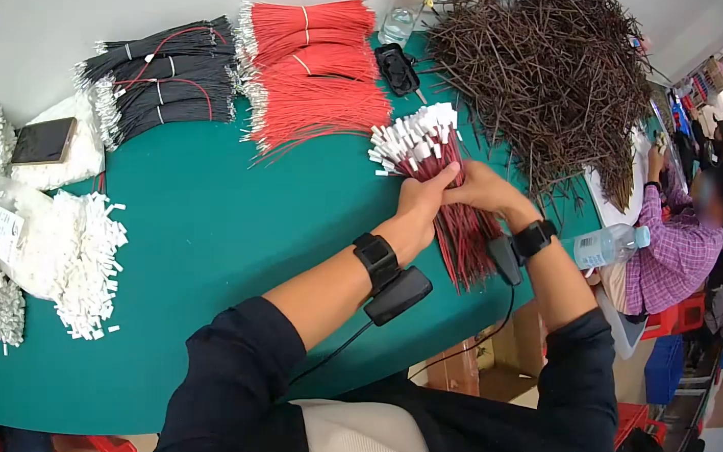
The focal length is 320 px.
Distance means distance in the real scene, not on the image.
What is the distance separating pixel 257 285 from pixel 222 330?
0.491ft

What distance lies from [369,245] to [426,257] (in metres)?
0.194

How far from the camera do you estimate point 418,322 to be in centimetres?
44.3

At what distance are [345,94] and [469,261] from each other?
1.076 feet

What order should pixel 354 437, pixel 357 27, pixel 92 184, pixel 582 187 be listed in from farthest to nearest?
pixel 582 187 → pixel 357 27 → pixel 92 184 → pixel 354 437

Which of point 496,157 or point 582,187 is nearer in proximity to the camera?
point 496,157

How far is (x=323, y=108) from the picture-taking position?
1.533ft

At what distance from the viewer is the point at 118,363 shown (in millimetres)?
320

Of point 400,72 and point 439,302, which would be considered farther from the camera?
point 400,72

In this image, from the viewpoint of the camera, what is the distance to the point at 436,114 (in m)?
0.405

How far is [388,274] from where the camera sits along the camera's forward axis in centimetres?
33.4

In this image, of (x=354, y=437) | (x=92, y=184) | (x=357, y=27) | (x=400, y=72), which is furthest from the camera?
(x=400, y=72)

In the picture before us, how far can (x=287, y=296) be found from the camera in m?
0.324

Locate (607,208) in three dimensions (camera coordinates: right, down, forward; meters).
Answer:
(0.662, -0.032, 0.644)

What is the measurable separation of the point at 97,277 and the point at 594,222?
38.66 inches

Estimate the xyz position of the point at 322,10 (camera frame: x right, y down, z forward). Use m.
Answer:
(-0.053, -0.350, 0.422)

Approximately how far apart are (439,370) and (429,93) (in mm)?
983

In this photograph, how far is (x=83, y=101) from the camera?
0.331 m

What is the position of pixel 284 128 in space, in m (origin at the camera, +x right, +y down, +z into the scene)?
(-0.114, -0.147, 0.449)

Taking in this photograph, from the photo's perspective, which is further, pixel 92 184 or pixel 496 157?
pixel 496 157

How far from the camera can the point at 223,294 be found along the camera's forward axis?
0.391 m

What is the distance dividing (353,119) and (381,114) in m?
0.051

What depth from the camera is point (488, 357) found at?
128.2cm
